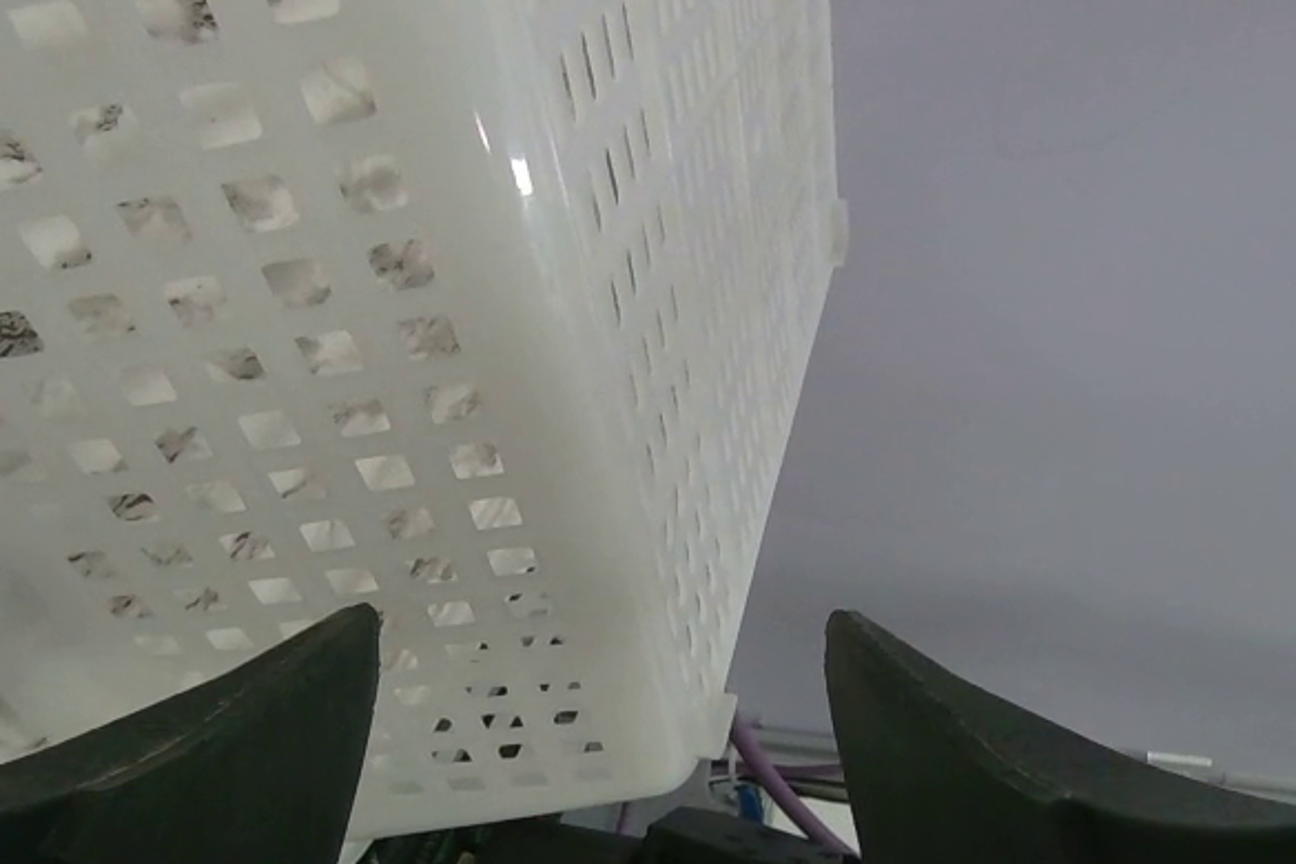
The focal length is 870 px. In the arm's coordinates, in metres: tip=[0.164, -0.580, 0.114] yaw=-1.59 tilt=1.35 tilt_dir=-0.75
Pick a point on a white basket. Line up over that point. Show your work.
White basket: pixel (393, 291)
Going straight down, the gripper lands at: (429, 617)
Error right in the picture ≈ -0.032 m
Error up in the picture ≈ 0.052 m
Picture right, in the arm's axes = (cos(yaw), sin(yaw)) = (cos(-1.59), sin(-1.59)) = (-0.019, -1.000)
Picture up, in the arm's axes = (-sin(yaw), cos(yaw)) = (1.000, -0.019)
Move = error right × picture right + error up × picture up = -0.032 × (-0.019, -1.000) + 0.052 × (1.000, -0.019) = (0.053, 0.031) m
Goal = tip + move = (0.164, -0.580) + (0.053, 0.031) = (0.217, -0.549) m
Distance to move = √(0.053² + 0.031²) = 0.061 m
Lined up before the move (within 0.02 m)? 0.061 ≥ 0.02, so no
